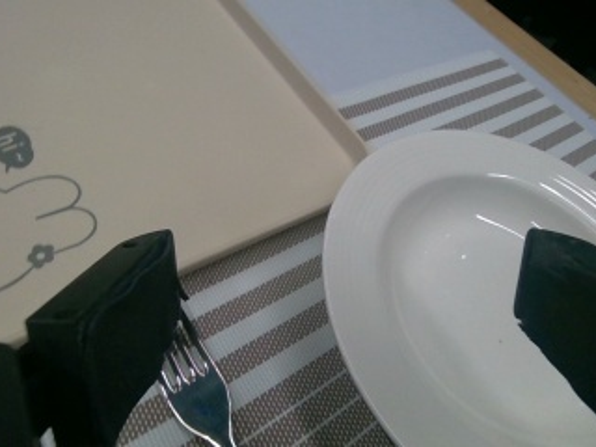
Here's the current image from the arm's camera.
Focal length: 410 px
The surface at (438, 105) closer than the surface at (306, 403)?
No.
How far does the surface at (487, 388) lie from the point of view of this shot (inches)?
7.5 inches.
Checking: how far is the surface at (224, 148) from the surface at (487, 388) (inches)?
7.7 inches.
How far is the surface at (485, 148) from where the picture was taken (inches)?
9.8 inches.
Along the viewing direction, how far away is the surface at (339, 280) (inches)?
7.0 inches.
